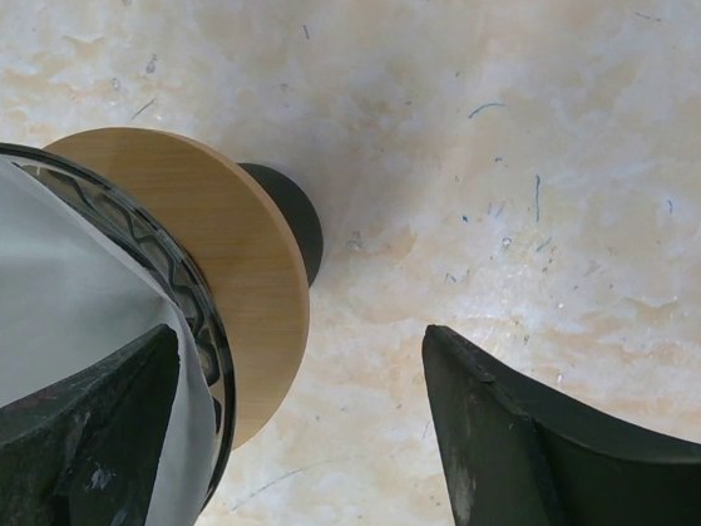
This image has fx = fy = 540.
How much distance separates the camera from the spot at column 648, row 220?
(A) 5.3 inches
(B) 7.8 inches
(C) 3.6 inches
(D) 11.5 inches
(D)
What is the distance between the camera and the spot at column 250, row 521?
(A) 66.0 inches
(B) 30.5 inches
(C) 14.1 inches
(C)
Along the viewing direction, how far away is the spot at column 557, row 4?
(A) 6.5 inches
(B) 3.9 inches
(C) 2.4 inches
(D) 10.8 inches
(D)
How far is the spot at column 623, row 126 from me, looking through this camera?
(A) 5.5 inches
(B) 2.7 inches
(C) 11.2 inches
(C)
From this vantage point, how far off is the spot at column 665, row 227?
(A) 11.5 inches
(B) 22.6 inches
(C) 5.9 inches
(A)
From the spot at column 665, row 227, how far is the spot at column 699, row 273?
(A) 1.2 inches
(B) 2.5 inches
(A)
How far is the spot at column 699, row 273 from where the picture was taken?
(A) 24.5 inches
(B) 35.6 inches
(C) 11.6 inches
(D) 16.9 inches
(C)
